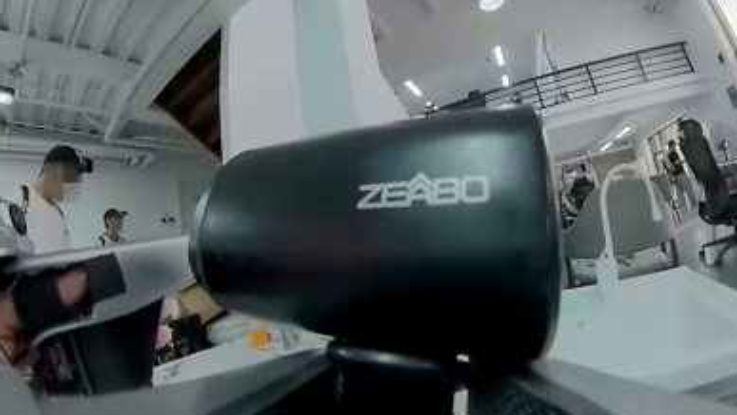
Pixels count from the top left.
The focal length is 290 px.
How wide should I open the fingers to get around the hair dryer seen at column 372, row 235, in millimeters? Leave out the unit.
74
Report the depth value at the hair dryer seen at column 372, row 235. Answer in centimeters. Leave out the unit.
8.2
